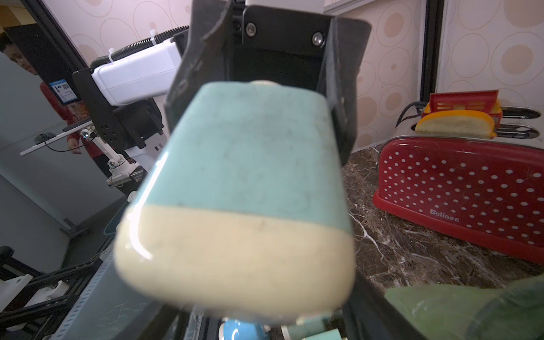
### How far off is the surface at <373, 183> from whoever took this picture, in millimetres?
576 millimetres

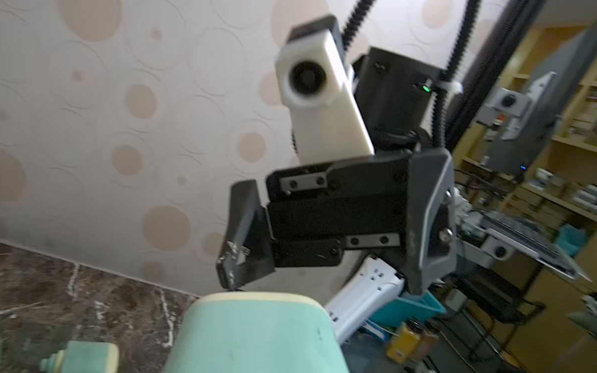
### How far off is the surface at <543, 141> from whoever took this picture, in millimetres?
556 millimetres

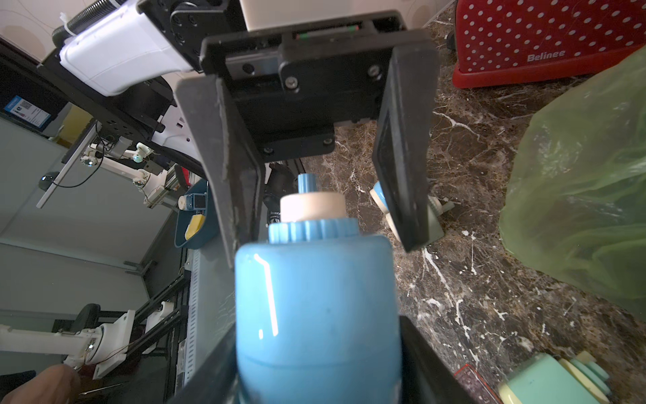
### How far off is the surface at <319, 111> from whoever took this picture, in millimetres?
132 millimetres

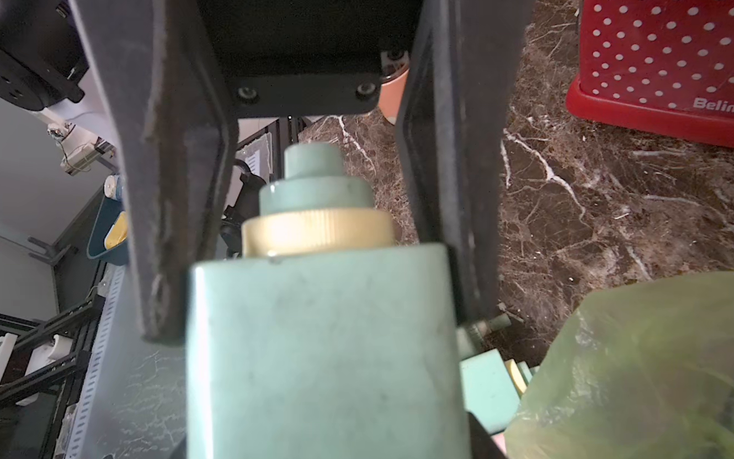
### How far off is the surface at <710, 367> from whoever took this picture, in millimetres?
134 millimetres

